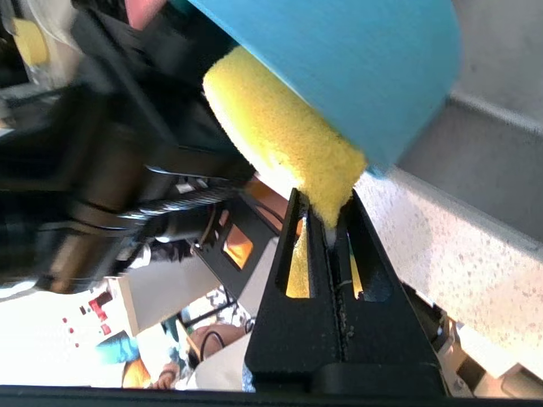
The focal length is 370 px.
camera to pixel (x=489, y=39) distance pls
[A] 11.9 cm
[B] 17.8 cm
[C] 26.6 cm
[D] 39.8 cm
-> D
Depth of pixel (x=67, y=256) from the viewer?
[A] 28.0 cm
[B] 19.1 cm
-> B
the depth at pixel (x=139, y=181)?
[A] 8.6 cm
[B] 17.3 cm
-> B
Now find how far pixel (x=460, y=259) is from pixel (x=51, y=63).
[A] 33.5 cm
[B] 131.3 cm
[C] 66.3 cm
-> B
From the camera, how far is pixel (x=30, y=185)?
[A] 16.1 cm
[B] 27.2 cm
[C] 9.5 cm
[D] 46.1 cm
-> A
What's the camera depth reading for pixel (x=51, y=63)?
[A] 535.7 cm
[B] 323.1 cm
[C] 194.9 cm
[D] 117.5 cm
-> D
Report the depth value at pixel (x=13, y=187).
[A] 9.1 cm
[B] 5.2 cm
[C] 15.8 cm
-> C
